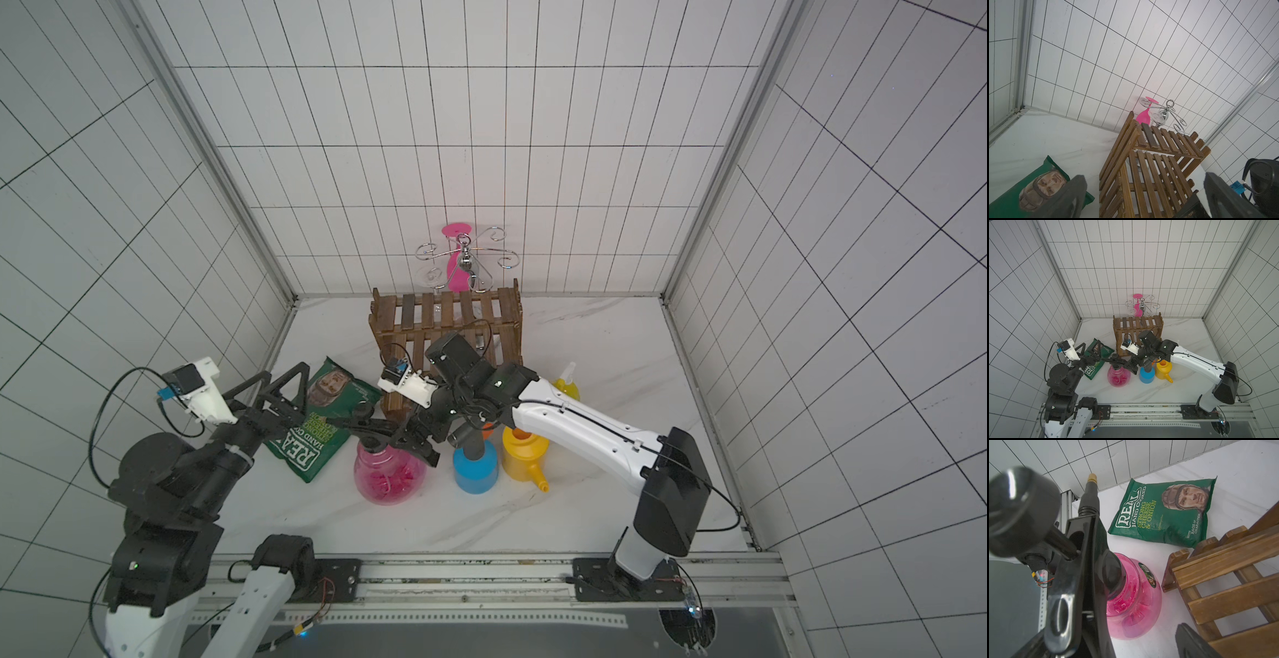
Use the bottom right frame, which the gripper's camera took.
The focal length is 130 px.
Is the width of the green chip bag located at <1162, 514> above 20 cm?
Nope
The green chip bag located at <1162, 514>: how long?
Approximately 24.0 cm
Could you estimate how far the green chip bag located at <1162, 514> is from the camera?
Approximately 32.9 cm
